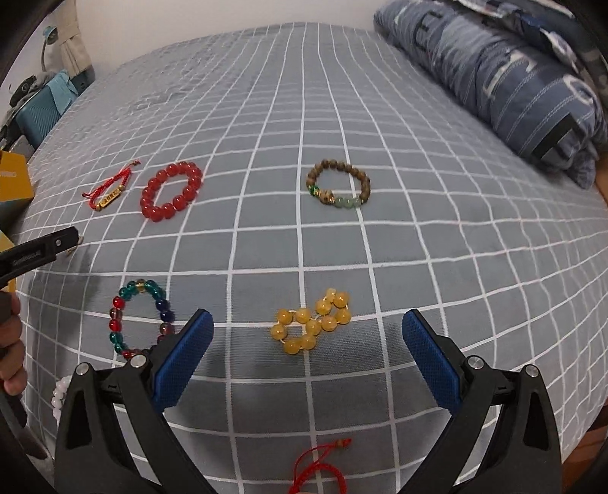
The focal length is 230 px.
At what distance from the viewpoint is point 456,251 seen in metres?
0.17

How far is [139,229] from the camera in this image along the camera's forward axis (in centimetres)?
17.4

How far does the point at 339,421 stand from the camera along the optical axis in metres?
0.11

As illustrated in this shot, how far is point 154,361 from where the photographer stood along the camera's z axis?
0.06 metres

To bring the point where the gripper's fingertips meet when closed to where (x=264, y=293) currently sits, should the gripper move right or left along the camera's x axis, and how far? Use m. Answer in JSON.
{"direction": "left", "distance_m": 0.031}

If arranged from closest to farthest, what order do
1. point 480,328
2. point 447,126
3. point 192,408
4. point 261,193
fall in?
point 192,408 < point 480,328 < point 261,193 < point 447,126

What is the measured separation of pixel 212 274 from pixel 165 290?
3.9cm

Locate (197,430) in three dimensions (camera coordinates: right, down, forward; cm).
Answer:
(-7.0, 11.3, 9.9)

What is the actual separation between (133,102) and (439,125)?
70.1 centimetres

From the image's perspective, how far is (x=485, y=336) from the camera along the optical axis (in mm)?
133

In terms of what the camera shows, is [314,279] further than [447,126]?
No

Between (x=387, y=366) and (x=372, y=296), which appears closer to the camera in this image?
(x=387, y=366)

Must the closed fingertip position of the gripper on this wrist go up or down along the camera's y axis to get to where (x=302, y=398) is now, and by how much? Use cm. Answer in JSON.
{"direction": "down", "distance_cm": 5.2}

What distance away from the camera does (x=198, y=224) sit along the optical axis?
0.18m

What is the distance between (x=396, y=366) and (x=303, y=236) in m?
0.11

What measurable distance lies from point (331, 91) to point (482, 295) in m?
0.40

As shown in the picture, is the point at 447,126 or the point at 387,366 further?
the point at 447,126

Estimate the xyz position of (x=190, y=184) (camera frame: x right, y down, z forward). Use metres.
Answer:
(-0.115, -0.061, 0.199)

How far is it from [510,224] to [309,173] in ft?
0.73

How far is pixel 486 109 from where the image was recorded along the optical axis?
0.33m

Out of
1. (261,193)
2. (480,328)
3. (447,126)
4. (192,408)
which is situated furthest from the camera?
(447,126)

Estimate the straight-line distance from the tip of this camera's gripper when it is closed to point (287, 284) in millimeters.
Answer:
32

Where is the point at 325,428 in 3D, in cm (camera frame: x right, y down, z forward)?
(0.9, 10.6, 10.7)

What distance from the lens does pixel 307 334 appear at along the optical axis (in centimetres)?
13.6

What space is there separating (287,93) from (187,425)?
1.491ft

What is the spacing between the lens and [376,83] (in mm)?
401

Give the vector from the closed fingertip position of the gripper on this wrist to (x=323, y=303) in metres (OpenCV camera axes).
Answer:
(0.007, -0.001, 0.017)
